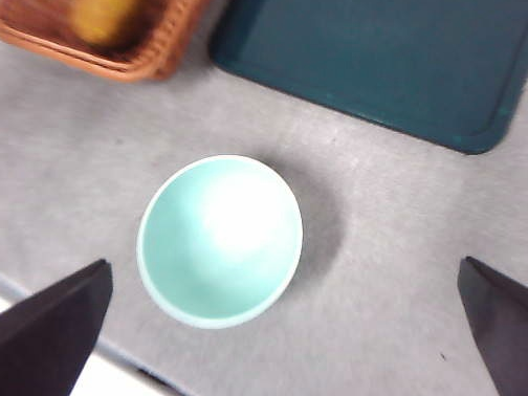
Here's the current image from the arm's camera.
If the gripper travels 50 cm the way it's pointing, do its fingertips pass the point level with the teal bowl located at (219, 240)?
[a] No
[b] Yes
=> b
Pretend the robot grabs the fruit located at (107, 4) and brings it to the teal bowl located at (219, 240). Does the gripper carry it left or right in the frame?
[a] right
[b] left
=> a
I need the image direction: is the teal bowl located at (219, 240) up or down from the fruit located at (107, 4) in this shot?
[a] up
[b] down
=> b
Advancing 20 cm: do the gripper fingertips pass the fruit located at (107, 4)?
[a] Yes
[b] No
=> b
